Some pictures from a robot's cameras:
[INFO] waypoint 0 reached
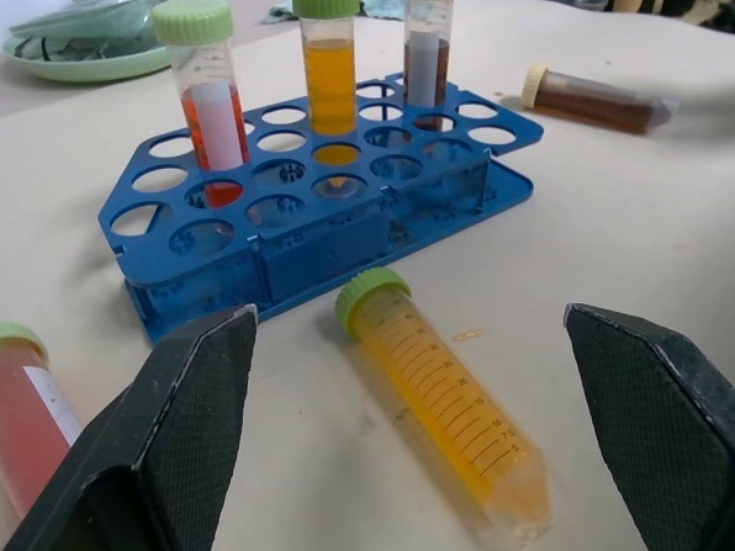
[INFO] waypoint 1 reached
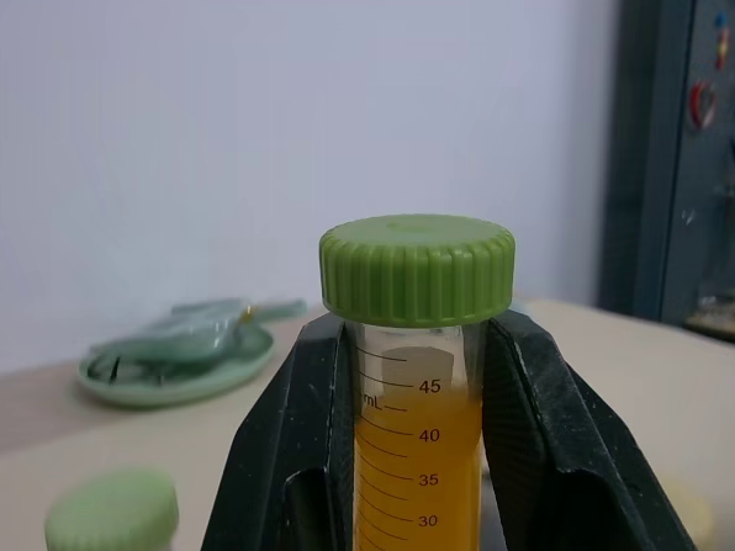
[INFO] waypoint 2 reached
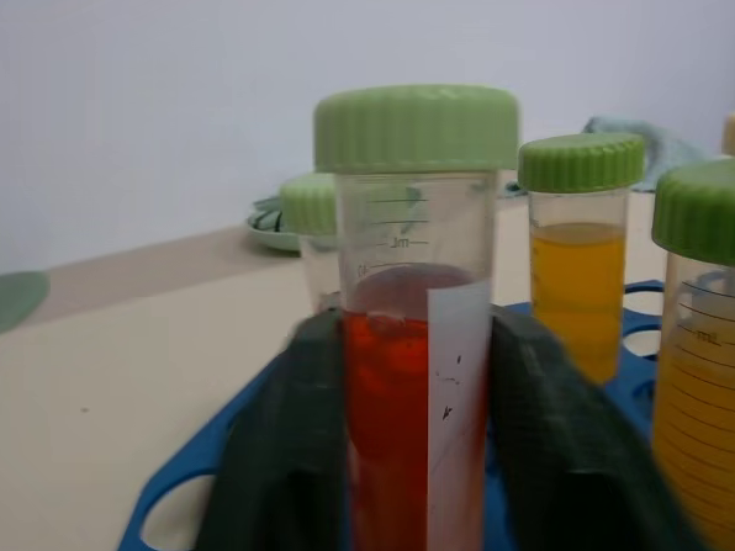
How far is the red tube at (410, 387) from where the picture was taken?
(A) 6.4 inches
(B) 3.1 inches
B

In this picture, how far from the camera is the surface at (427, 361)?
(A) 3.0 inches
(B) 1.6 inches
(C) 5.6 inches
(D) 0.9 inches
A

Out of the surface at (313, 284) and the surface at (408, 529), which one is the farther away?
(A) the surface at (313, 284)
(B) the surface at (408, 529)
A

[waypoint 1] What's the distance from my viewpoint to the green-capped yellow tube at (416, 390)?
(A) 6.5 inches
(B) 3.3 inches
B

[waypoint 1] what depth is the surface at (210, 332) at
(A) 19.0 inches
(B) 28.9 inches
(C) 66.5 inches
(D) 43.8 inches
A

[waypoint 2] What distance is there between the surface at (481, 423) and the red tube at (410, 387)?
0.7 inches.

